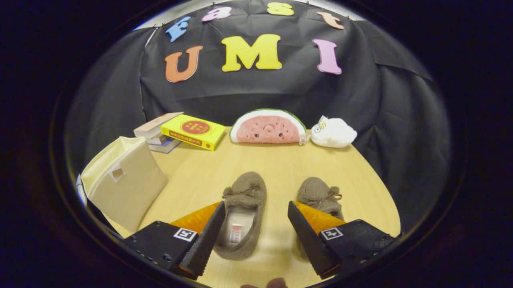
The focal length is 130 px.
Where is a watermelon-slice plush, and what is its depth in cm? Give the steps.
Location: (268, 127)
Edges: (232, 125), (304, 127)
Size in pixels = √((304 − 232)² + (127 − 125)²) = 72 px
Actual size ≈ 27.7 cm
Depth = focal length × actual size ÷ size in pixels = 130 × 27.7 ÷ 72 = 50.0 cm
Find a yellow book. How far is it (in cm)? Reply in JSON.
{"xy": [194, 131], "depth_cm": 48.9}
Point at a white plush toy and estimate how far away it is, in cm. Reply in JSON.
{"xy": [333, 132], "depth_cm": 43.4}
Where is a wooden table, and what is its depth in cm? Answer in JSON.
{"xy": [280, 164], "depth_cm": 40.4}
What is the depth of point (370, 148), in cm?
64.8
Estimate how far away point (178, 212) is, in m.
0.22
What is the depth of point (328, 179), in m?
0.32
